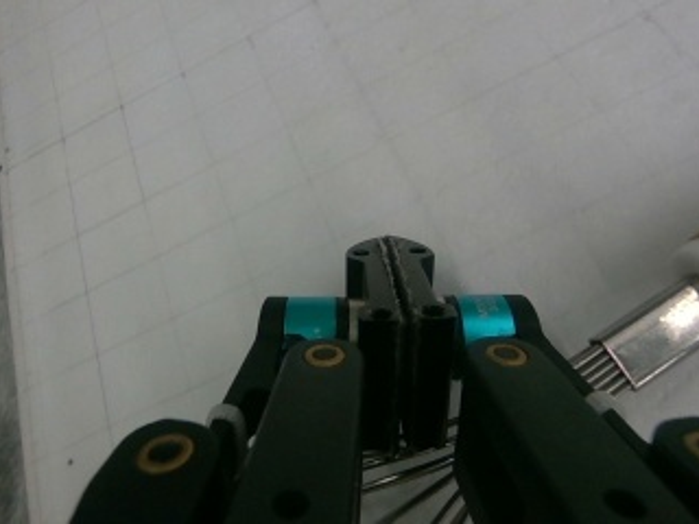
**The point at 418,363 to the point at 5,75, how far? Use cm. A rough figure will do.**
approx. 20 cm

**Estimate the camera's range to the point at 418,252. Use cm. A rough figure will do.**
approx. 9 cm

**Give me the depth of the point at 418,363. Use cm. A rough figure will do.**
approx. 7 cm

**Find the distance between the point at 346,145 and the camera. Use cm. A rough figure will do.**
approx. 13 cm

